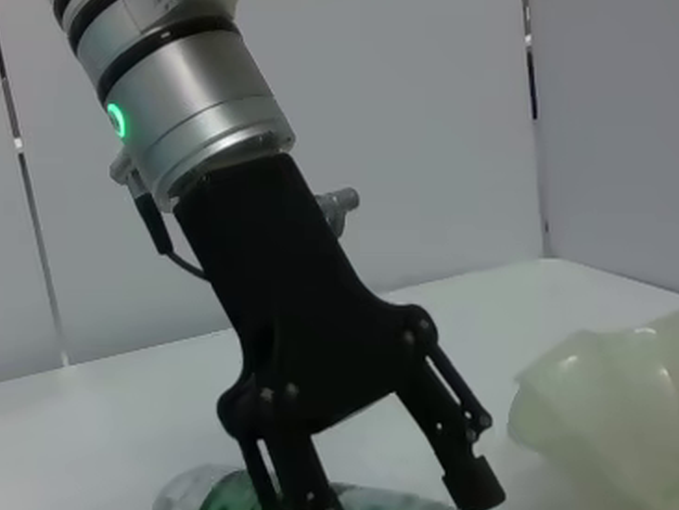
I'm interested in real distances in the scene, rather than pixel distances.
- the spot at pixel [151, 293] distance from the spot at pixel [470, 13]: 33.6 centimetres
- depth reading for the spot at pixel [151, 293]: 88.2 centimetres
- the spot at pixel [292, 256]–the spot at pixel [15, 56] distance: 53.1 centimetres
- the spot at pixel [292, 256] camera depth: 36.0 centimetres
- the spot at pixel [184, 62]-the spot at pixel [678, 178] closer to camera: the spot at pixel [184, 62]
